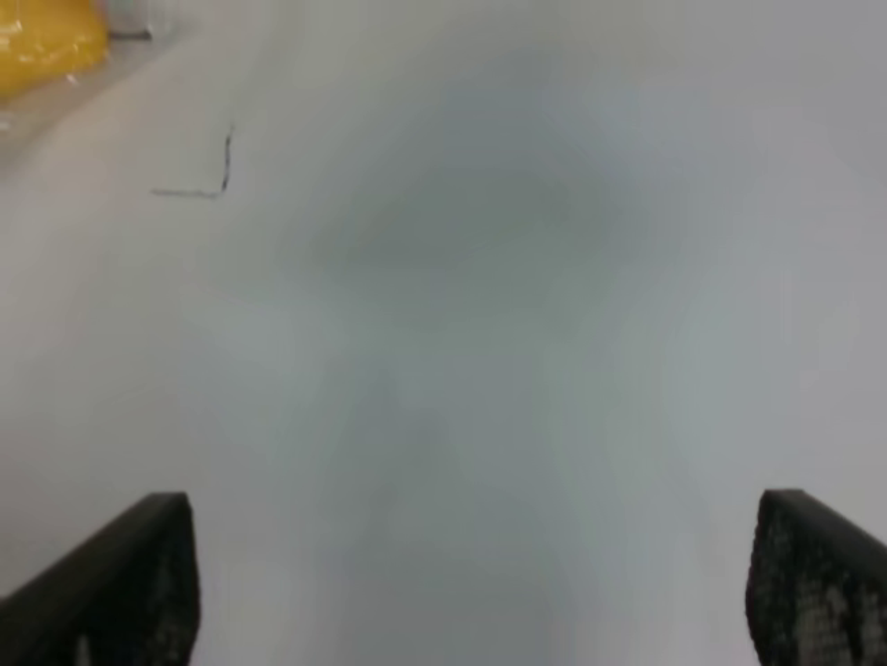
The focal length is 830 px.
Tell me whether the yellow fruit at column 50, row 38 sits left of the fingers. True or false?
true
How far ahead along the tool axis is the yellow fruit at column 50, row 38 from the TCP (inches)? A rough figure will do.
13 inches
